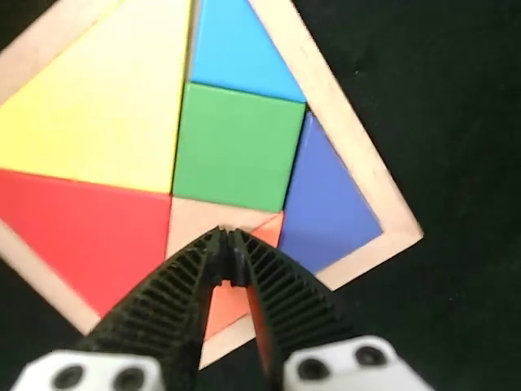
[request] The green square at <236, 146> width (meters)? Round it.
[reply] I'd say 0.04 meters.
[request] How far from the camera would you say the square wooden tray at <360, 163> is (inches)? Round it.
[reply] 5 inches, roughly.
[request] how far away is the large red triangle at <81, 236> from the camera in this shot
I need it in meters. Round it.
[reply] The camera is 0.13 meters from the large red triangle at <81, 236>.
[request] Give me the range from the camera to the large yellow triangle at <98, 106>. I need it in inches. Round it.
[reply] Roughly 4 inches from the viewpoint.
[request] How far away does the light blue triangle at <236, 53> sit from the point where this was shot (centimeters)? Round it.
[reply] Looks like 11 centimeters.
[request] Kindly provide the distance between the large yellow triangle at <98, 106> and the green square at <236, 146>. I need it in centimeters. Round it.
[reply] It's about 4 centimeters.
